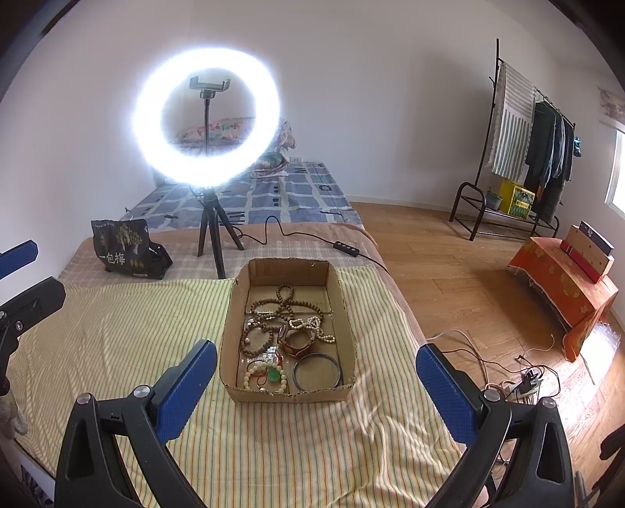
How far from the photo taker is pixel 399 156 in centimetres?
163.0

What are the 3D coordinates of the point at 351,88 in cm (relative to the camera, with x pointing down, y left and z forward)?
(-126.5, -25.2, 129.1)

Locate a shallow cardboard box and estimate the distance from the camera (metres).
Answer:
[287, 268], 0.462 metres

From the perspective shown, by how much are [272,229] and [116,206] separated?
74.8 centimetres

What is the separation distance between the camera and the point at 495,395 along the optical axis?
0.058 m

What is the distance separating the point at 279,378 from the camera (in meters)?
0.316

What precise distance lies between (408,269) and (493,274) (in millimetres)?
620

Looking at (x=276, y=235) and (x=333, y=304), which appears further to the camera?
(x=276, y=235)

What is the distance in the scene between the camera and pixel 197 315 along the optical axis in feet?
1.331

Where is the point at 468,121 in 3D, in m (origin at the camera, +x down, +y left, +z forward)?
(-1.247, -1.280, 1.403)

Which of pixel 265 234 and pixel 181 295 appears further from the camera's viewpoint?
pixel 265 234

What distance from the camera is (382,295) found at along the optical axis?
1.568ft

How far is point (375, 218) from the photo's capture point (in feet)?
5.316

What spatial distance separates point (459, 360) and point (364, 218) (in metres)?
1.143

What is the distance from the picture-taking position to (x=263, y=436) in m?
0.250

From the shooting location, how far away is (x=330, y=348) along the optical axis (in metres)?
0.369

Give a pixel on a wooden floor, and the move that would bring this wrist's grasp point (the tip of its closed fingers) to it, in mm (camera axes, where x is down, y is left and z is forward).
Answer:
(449, 254), offset (-140, -823, 1183)

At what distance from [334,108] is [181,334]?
1.653 m

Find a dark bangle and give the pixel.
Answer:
(317, 371)

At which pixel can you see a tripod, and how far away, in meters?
(206,117), 0.328 meters

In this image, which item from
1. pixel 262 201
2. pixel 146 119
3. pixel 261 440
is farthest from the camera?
pixel 262 201

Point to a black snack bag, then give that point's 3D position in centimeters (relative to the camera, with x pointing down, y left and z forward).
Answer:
(125, 248), at (-5.5, 45.0, 43.7)

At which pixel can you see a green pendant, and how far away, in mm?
(270, 375), 315 mm
